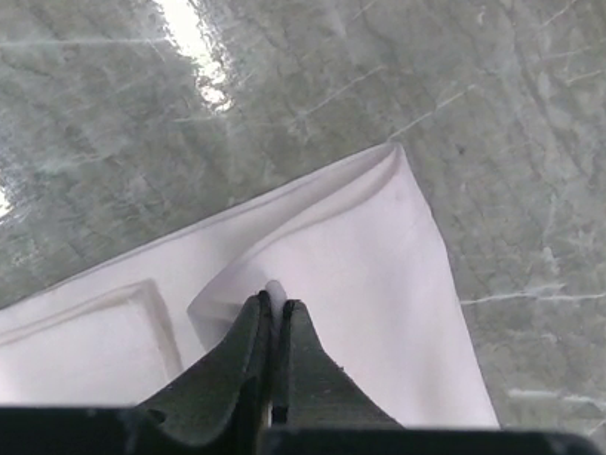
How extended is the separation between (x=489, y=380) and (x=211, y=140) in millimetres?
148

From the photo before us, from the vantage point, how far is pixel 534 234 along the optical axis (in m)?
0.226

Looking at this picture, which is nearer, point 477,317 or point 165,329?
point 165,329

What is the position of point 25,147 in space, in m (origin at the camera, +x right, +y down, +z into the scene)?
(-0.083, -0.024, 0.174)

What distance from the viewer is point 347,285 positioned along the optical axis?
212 mm

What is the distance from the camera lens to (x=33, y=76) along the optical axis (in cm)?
17.0

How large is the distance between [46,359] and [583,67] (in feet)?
0.709

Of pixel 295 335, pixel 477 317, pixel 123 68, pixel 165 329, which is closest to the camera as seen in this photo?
pixel 295 335

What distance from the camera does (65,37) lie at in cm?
17.0

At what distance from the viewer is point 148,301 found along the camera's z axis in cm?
19.3

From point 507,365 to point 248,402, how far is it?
18.3 cm

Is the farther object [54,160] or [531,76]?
[531,76]

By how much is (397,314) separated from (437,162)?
59 mm

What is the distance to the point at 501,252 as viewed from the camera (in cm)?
22.4

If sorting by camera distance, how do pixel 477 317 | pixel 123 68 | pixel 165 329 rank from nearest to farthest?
pixel 123 68, pixel 165 329, pixel 477 317

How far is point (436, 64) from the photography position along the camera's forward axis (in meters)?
0.200

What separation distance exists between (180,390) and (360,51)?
14.0 cm

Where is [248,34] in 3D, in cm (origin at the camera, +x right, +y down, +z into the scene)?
(-1.7, -6.0, 18.3)

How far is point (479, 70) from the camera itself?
20.5cm

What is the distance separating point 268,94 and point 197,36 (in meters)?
0.028

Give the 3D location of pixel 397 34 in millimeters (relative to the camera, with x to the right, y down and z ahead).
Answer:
(32, -64, 195)

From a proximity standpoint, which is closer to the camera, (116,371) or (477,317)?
(116,371)

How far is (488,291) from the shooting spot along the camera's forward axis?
226 mm
